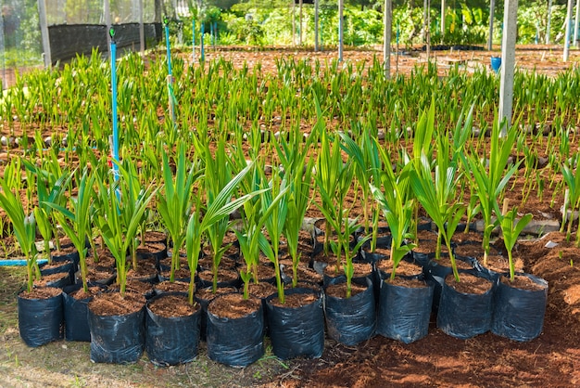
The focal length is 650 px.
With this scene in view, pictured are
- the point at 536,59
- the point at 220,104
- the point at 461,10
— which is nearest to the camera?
the point at 220,104

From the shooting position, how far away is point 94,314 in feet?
6.95

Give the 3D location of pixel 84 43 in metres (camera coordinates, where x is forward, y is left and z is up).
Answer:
(9.77, 3.08, 2.26)

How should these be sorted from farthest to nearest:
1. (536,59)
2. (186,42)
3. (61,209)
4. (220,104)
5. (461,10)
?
(461,10), (186,42), (536,59), (220,104), (61,209)

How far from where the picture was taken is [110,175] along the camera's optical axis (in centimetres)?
270

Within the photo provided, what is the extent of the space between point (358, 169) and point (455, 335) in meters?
0.73

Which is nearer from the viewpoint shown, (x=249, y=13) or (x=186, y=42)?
(x=186, y=42)

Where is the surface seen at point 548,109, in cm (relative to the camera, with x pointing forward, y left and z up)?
(470, -187, 61)

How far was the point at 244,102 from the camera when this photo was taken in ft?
15.8

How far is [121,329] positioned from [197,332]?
246 mm

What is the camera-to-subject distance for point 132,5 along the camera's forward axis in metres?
12.9

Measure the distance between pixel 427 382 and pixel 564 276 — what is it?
2.88 ft

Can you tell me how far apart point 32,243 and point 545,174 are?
2917 mm

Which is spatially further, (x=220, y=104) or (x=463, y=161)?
(x=220, y=104)

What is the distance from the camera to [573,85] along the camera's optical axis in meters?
4.91

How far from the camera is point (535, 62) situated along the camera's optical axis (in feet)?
34.0

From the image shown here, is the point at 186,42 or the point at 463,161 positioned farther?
the point at 186,42

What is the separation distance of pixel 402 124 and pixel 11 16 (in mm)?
4346

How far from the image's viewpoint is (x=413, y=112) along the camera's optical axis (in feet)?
16.0

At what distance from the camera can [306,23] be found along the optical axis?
21.1 m

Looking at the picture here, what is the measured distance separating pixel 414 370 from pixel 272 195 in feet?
2.41

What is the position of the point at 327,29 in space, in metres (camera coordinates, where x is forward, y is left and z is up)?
(20.23, -1.17, 5.11)

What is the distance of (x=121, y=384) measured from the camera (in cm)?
204
